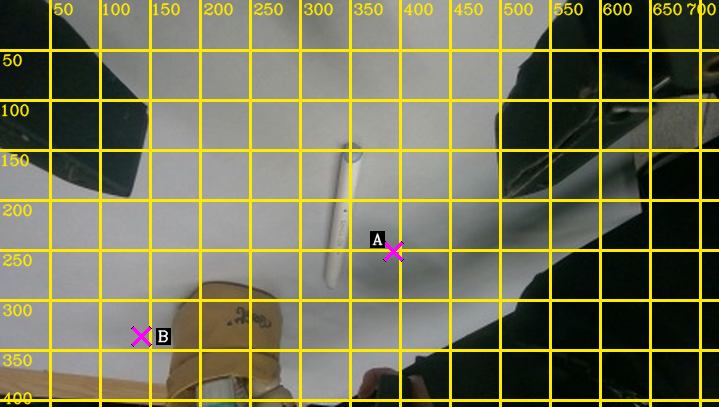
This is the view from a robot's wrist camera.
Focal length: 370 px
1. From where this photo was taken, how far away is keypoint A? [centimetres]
Roughly 32.3 centimeters from the viewpoint.
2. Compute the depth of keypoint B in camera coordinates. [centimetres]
31.6 centimeters or so.
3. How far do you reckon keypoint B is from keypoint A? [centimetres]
That's roughly 23.0 centimeters.
